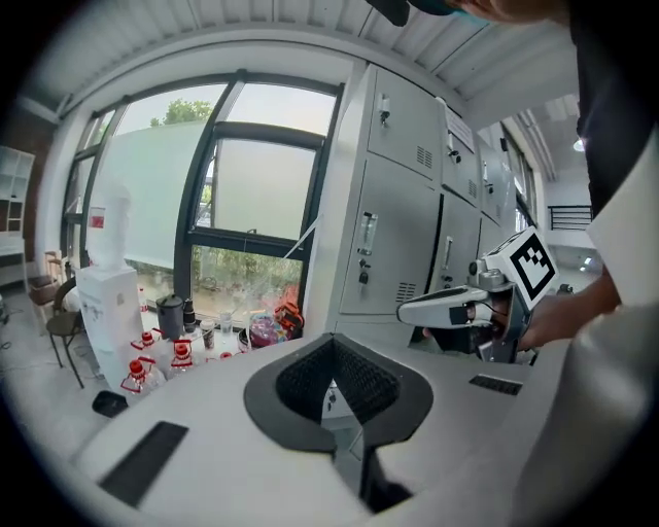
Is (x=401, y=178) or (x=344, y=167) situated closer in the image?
(x=401, y=178)

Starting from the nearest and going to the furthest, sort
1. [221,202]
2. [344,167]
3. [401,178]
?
[401,178]
[344,167]
[221,202]

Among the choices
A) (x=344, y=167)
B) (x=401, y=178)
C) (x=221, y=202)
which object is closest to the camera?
(x=401, y=178)

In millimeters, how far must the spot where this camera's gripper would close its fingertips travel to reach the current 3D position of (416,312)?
99

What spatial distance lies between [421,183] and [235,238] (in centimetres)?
111.0

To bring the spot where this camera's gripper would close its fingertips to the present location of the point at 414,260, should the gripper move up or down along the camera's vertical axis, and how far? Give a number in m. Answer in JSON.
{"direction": "up", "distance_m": 0.055}

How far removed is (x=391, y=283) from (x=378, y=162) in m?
0.356

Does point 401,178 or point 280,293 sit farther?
point 280,293

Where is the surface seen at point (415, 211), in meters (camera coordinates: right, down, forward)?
(0.262, -0.154, 0.431)

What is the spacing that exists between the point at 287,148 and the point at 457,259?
1306 mm

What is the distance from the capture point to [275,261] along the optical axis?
113.6 centimetres

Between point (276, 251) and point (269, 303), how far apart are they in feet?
1.396

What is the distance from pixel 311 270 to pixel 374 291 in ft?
2.142

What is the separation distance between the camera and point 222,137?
0.887m

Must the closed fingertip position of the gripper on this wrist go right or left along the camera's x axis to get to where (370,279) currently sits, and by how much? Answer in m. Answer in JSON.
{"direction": "right", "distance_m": 0.102}

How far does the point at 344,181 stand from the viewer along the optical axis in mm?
440

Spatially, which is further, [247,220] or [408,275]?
[247,220]

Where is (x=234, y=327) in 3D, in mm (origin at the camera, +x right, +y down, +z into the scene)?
(-741, 514, 1038)

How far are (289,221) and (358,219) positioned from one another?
0.821m

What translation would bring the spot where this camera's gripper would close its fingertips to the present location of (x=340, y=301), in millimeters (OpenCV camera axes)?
(19, 53, 300)

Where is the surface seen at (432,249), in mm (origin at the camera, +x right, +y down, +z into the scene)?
(344, -40, 465)

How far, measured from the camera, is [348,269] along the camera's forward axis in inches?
15.86

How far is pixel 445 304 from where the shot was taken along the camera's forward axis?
0.138 meters

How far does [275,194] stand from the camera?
1066 millimetres

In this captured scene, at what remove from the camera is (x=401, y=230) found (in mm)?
426

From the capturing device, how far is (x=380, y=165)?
1.282 ft

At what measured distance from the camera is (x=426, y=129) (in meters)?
0.411
